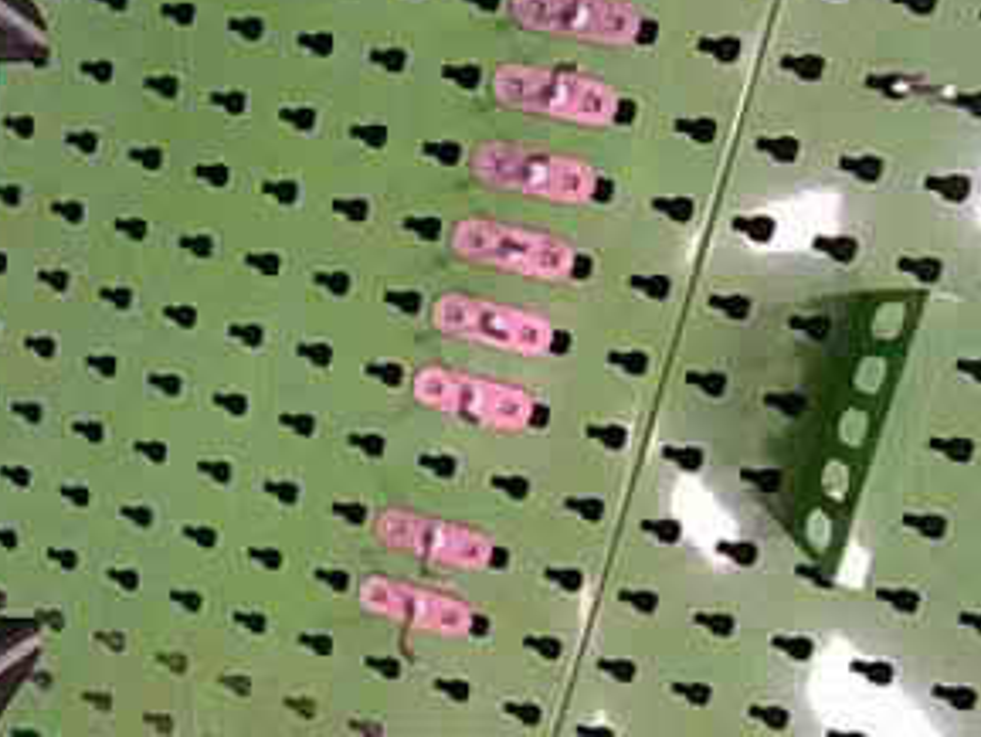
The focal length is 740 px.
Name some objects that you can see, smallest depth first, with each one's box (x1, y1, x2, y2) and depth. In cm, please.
- small metal hook: [547, 61, 580, 109]; 48.2 cm
- pink pegboard hook: [492, 61, 621, 126]; 48.3 cm
- small metal hook: [523, 153, 550, 187]; 49.0 cm
- pink pegboard hook: [472, 143, 601, 204]; 49.3 cm
- pink pegboard hook: [451, 221, 594, 282]; 49.4 cm
- pink pegboard hook: [431, 292, 557, 357]; 50.0 cm
- pink pegboard hook: [414, 367, 550, 431]; 50.6 cm
- pink pegboard hook: [377, 509, 496, 574]; 51.2 cm
- pink pegboard hook: [360, 574, 475, 662]; 51.7 cm

